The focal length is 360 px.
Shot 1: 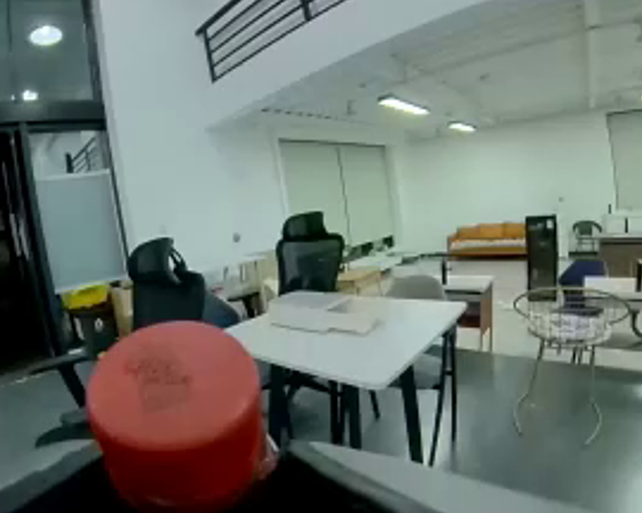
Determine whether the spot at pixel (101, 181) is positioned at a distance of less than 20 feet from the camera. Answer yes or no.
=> yes
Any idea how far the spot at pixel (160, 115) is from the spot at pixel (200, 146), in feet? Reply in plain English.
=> The estimated distance from the spot at pixel (200, 146) to the spot at pixel (160, 115) is 1.9 feet.
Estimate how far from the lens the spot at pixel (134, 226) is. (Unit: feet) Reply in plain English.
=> By my estimate, the spot at pixel (134, 226) is 10.5 feet from the camera.
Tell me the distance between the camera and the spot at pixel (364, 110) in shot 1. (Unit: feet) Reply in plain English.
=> Measured from the camera, the spot at pixel (364, 110) in shot 1 is 17.3 feet away.
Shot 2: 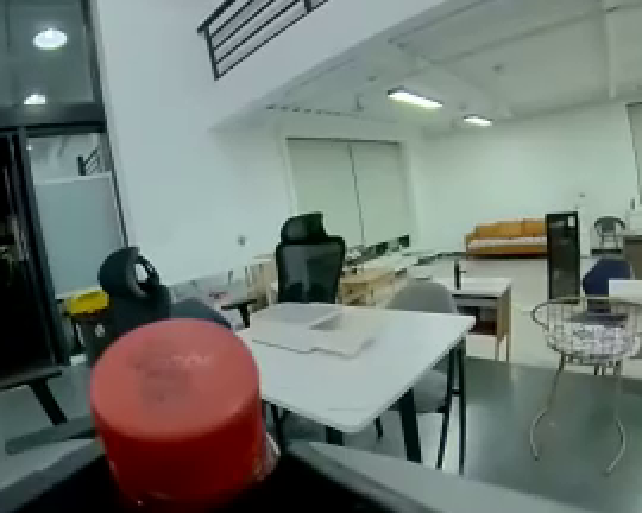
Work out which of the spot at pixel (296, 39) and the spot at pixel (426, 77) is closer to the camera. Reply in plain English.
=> For the spot at pixel (296, 39) versus the spot at pixel (426, 77), closer to the camera is the spot at pixel (296, 39).
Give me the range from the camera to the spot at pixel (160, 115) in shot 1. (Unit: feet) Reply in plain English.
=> By my estimate, the spot at pixel (160, 115) in shot 1 is 11.2 feet from the camera.
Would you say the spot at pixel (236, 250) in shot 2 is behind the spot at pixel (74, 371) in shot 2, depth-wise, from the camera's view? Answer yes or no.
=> yes
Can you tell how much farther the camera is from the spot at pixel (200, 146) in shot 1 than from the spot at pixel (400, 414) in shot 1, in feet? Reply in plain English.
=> The range offset of the spot at pixel (200, 146) in shot 1 beyond the spot at pixel (400, 414) in shot 1 is 6.1 feet.
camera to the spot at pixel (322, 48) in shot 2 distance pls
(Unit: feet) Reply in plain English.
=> Looking through the camera, the spot at pixel (322, 48) in shot 2 is about 8.8 feet away.
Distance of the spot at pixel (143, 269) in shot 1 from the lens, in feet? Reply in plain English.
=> The spot at pixel (143, 269) in shot 1 sits 3.6 feet from the camera.
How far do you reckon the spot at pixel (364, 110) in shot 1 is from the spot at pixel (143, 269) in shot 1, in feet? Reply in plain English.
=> distance from the spot at pixel (364, 110) in shot 1 to the spot at pixel (143, 269) in shot 1 is roughly 16.0 feet
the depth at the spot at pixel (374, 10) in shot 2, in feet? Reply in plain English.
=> The spot at pixel (374, 10) in shot 2 sits 7.7 feet from the camera.
